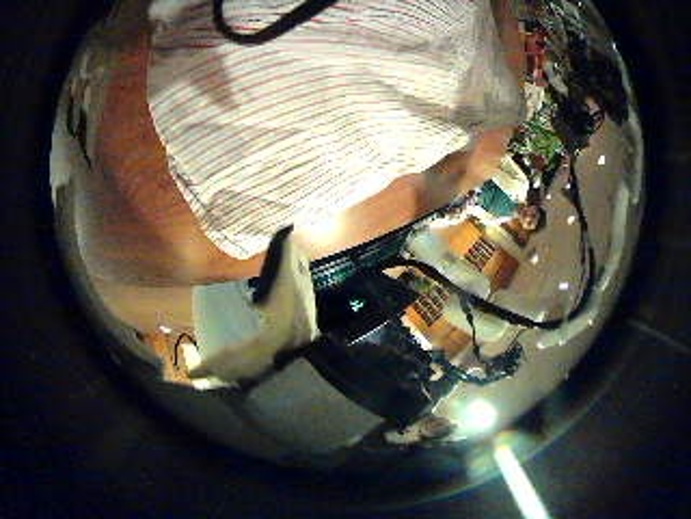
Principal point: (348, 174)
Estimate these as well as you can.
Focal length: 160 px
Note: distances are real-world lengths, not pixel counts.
<question>How much distance lies between pixel [217, 256] and pixel [327, 318], point to point?</question>
<answer>44.7 centimeters</answer>
<question>Say the depth of pixel [217, 256].</question>
<answer>12.5 centimeters</answer>
<question>Of the two, pixel [234, 251] and pixel [394, 109], which one is farther back?</question>
<answer>Pixel [394, 109]</answer>
<question>In this picture, how far from the camera is pixel [290, 171]?</question>
<answer>9.8 centimeters</answer>
<question>Camera-to-pixel [214, 223] range?</question>
<answer>7.6 centimeters</answer>
<question>What depth does the camera see pixel [327, 318] at?</question>
<answer>39.0 centimeters</answer>
<question>Tell me the distance from the camera to pixel [426, 282].</question>
<answer>386.3 centimeters</answer>
